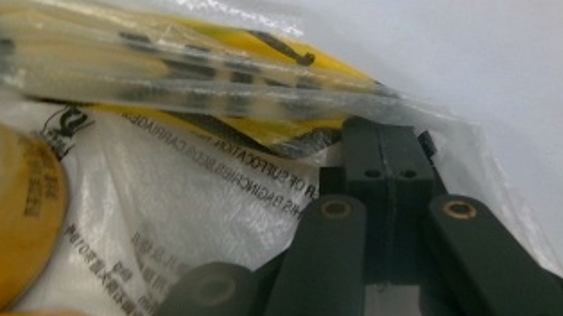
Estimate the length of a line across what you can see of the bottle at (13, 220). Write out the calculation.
Physical size ~ 4.7 cm
Endpoints: (13, 130), (13, 302)
Apparent size = 302 - 130 = 172 px
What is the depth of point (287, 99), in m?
0.096
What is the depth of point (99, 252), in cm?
11.0
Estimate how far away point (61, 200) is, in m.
0.113
